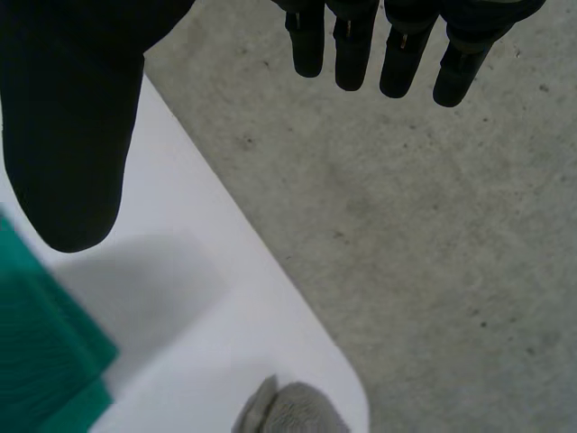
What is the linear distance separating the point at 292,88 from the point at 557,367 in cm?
55.8

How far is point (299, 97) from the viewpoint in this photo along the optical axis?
1.741 feet

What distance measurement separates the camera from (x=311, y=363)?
45.8 cm

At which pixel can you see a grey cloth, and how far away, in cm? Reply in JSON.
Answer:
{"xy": [293, 410], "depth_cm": 27.1}

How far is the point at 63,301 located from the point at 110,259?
5.6cm

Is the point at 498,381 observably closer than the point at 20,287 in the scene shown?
No

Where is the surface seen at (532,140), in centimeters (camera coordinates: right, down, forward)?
(33.1, -9.8, 47.1)

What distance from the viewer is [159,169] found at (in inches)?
16.71

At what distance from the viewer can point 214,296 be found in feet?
1.195

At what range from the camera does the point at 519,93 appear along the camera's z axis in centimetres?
46.6

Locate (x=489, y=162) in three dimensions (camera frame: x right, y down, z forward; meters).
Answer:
(0.281, -0.070, 0.487)

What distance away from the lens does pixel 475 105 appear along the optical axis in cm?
48.0

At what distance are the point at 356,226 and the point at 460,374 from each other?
0.911ft

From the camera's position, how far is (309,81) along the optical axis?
52.3cm

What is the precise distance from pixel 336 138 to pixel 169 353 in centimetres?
37.7

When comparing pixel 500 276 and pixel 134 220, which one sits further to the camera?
pixel 500 276

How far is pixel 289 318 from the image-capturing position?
48.5cm

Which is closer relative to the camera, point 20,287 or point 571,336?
point 20,287
